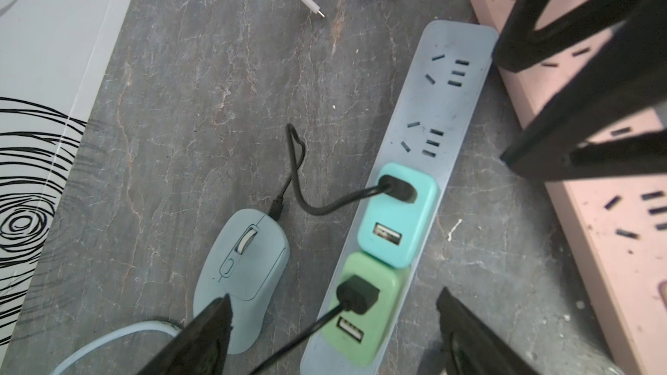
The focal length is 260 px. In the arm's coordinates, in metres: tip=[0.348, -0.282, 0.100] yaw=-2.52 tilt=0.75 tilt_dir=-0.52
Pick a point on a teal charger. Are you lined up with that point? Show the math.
Teal charger: pixel (395, 217)
Where the gripper would land if it went straight down: (340, 302)
Gap right in the picture ≈ 0.022 m
Gap up in the picture ≈ 0.030 m
Picture right, in the arm's axes = (cos(yaw), sin(yaw)) = (cos(-2.52), sin(-2.52)) = (-0.813, -0.582)
Picture up, in the arm's axes = (-sin(yaw), cos(yaw)) = (0.582, -0.813)
Move = gap right · picture right + gap up · picture up = 0.022 · (-0.813, -0.582) + 0.030 · (0.582, -0.813) = (0.000, -0.037) m
New position = tip + move = (0.348, -0.282) + (0.000, -0.037) = (0.348, -0.319) m
Distance to move = √(0.000² + (-0.037)²) = 0.037 m
Lined up (within 0.02 m)? 0.037 ≥ 0.02, so no
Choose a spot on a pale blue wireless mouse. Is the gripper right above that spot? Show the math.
Pale blue wireless mouse: pixel (243, 277)
Where the gripper would land if it went straight down: (340, 302)
Gap right in the picture ≈ -0.092 m
Gap up in the picture ≈ -0.009 m, ignoring height (the point only appears above the landing spot because of the viewpoint)
Picture right, in the arm's axes = (cos(yaw), sin(yaw)) = (cos(-2.52), sin(-2.52)) = (-0.813, -0.582)
Picture up, in the arm's axes = (-sin(yaw), cos(yaw)) = (0.582, -0.813)
Move = gap right · picture right + gap up · picture up = -0.092 · (-0.813, -0.582) + (-0.009) · (0.582, -0.813) = (0.070, 0.061) m
New position = tip + move = (0.348, -0.282) + (0.070, 0.061) = (0.418, -0.221) m
Distance to move = √(0.070² + 0.061²) = 0.093 m
Lined up (within 0.02 m)? 0.093 ≥ 0.02, so no
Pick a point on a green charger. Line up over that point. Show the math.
Green charger: pixel (366, 328)
Where the gripper would land if it went straight down: (340, 302)
Gap right in the picture ≈ 0.007 m
Gap up in the picture ≈ -0.012 m
Picture right, in the arm's axes = (cos(yaw), sin(yaw)) = (cos(-2.52), sin(-2.52)) = (-0.813, -0.582)
Picture up, in the arm's axes = (-sin(yaw), cos(yaw)) = (0.582, -0.813)
Move = gap right · picture right + gap up · picture up = 0.007 · (-0.813, -0.582) + (-0.012) · (0.582, -0.813) = (-0.013, 0.006) m
New position = tip + move = (0.348, -0.282) + (-0.013, 0.006) = (0.335, -0.276) m
Distance to move = √((-0.013)² + 0.006²) = 0.014 m
Lined up before moving (within 0.02 m)? 0.014 < 0.02, so yes
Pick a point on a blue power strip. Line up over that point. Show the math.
Blue power strip: pixel (450, 98)
Where the gripper would land if it went straight down: (340, 302)
Gap right in the picture ≈ 0.051 m
Gap up in the picture ≈ 0.095 m
Picture right, in the arm's axes = (cos(yaw), sin(yaw)) = (cos(-2.52), sin(-2.52)) = (-0.813, -0.582)
Picture up, in the arm's axes = (-sin(yaw), cos(yaw)) = (0.582, -0.813)
Move = gap right · picture right + gap up · picture up = 0.051 · (-0.813, -0.582) + 0.095 · (0.582, -0.813) = (0.014, -0.107) m
New position = tip + move = (0.348, -0.282) + (0.014, -0.107) = (0.362, -0.389) m
Distance to move = √(0.014² + (-0.107)²) = 0.108 m
Lined up before moving (within 0.02 m)? 0.108 ≥ 0.02, so no
